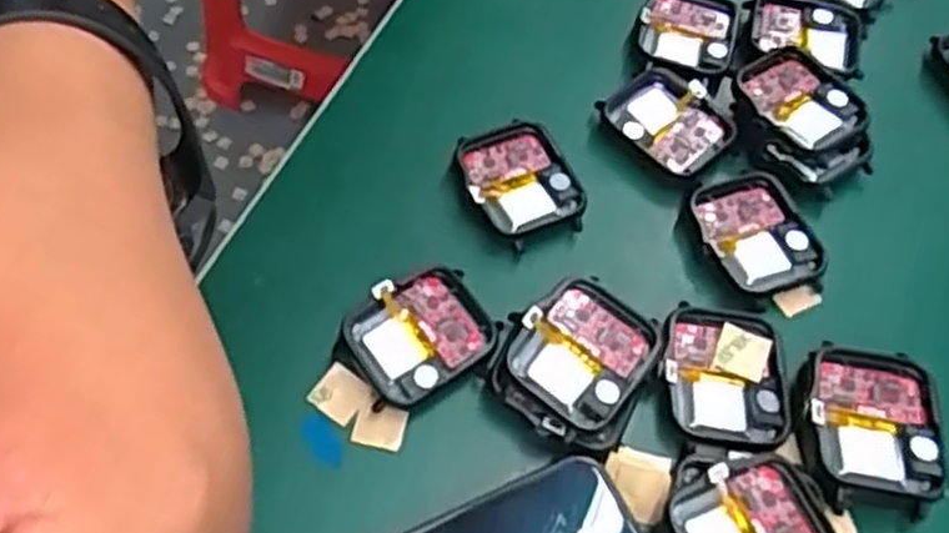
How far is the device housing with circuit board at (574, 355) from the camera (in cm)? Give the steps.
Endpoints: (604, 288), (538, 435)
True span ≈ 5.0 cm
Apparent span = √((604 - 538)² + (435 - 288)²) = 161 px
Focal length ≈ 960 px
Depth = focal length · true span / apparent span = 960 · 5.0 / 161 = 29.8 cm
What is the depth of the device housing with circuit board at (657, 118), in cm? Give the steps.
Endpoints: (628, 82), (711, 164)
True span ≈ 4.3 cm
Apparent span = √((711 - 628)² + (164 - 82)²) = 117 px
Depth = focal length · true span / apparent span = 960 · 4.3 / 117 = 35.3 cm
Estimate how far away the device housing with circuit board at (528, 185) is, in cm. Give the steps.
Endpoints: (481, 134), (521, 249)
True span ≈ 4.3 cm
Apparent span = √((521 - 481)² + (249 - 134)²) = 122 px
Depth = focal length · true span / apparent span = 960 · 4.3 / 122 = 33.8 cm
